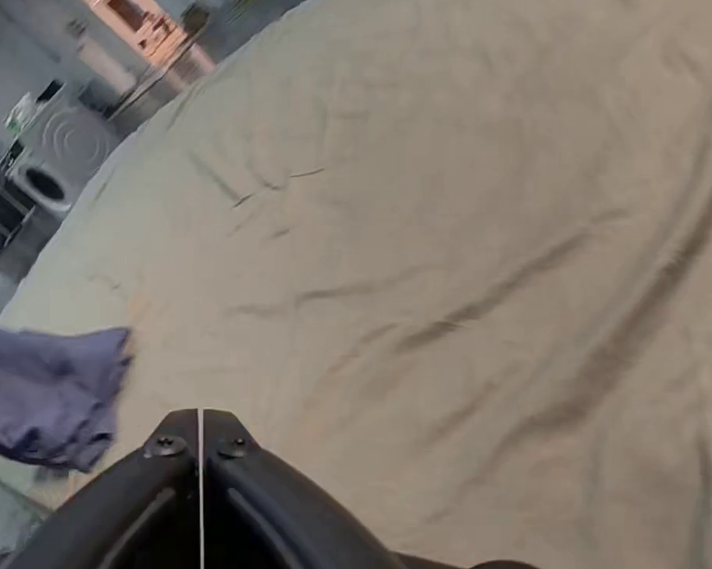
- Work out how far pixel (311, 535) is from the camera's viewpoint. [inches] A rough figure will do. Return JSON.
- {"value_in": 3}
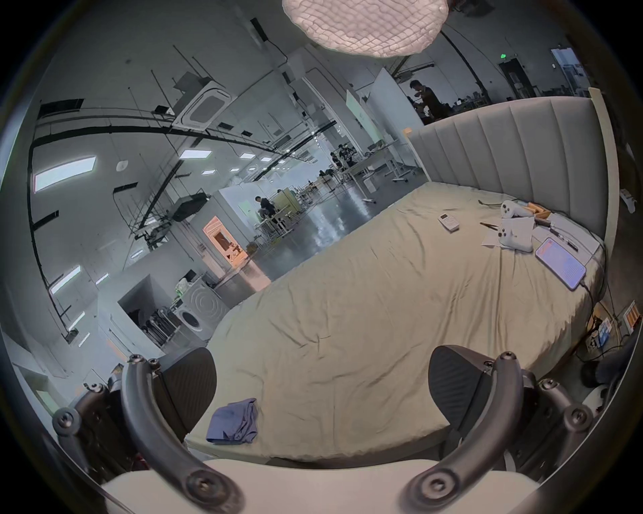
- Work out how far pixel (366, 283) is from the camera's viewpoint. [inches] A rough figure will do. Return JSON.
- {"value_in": 28}
